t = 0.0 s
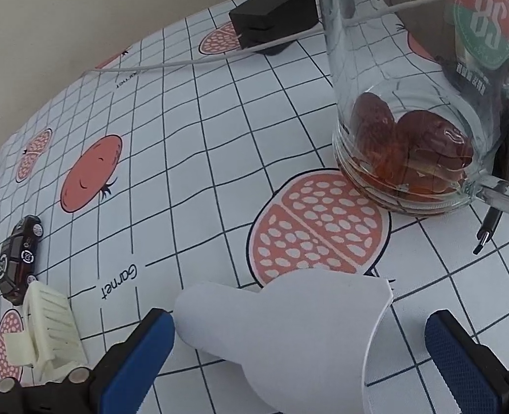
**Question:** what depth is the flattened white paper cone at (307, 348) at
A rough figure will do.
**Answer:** 9 cm or so.

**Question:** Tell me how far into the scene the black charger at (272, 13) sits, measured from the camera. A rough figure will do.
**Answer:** Close to 19 cm.

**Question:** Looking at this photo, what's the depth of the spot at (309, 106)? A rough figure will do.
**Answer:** It's 18 cm away.

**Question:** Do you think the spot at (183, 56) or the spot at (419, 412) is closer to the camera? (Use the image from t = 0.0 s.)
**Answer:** Should be the spot at (419, 412).

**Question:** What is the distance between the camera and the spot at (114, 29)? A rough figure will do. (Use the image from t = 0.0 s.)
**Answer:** Depth: 34 cm.

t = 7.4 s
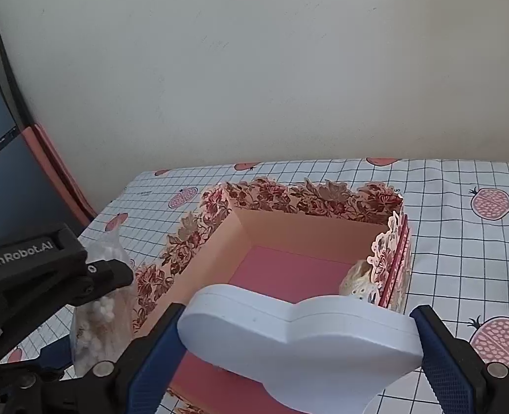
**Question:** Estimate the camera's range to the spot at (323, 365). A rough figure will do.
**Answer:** About 9 cm from the camera.

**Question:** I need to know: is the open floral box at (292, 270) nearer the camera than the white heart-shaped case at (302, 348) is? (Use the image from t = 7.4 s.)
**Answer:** Nope

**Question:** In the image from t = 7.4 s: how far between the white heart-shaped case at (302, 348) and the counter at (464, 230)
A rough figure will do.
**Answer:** I get 33 cm.

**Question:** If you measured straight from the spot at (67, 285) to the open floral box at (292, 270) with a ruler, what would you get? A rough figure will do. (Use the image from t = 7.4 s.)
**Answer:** They're about 30 cm apart.

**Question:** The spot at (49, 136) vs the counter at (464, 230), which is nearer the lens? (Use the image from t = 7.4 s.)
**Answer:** The closer one is the counter at (464, 230).

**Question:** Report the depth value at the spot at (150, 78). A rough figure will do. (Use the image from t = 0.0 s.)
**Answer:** Maybe 26 cm.

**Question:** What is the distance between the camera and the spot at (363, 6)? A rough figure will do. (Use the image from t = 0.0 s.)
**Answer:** 7 cm.

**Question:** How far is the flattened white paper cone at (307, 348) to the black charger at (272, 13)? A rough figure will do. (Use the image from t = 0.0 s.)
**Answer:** 21 cm or so.

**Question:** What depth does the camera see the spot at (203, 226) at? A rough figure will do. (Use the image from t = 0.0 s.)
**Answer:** Depth: 16 cm.

